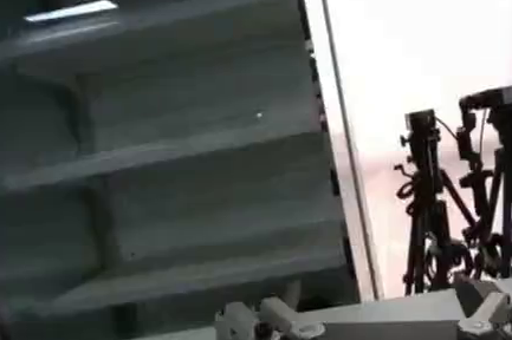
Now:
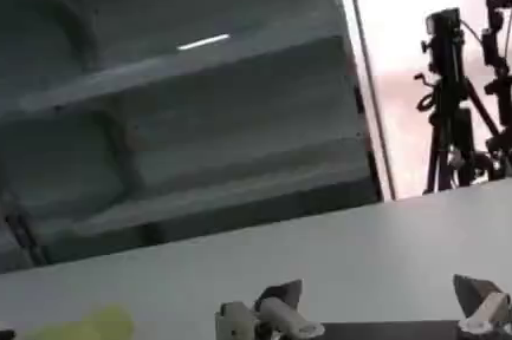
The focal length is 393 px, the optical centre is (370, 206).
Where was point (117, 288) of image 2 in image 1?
out of view
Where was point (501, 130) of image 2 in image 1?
[478, 220]
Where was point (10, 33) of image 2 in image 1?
[11, 116]
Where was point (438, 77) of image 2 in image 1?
[416, 169]
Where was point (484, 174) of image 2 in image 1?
[461, 262]
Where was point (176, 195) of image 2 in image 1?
[153, 275]
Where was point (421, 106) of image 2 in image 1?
[401, 194]
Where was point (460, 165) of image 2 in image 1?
[437, 253]
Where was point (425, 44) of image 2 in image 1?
[404, 138]
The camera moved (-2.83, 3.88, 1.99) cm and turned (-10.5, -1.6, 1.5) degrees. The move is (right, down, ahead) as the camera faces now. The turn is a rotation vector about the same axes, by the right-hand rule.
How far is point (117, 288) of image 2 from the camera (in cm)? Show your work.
In image 1: out of view, so can't triangulate
Estimated depth ≈ 49.1 cm
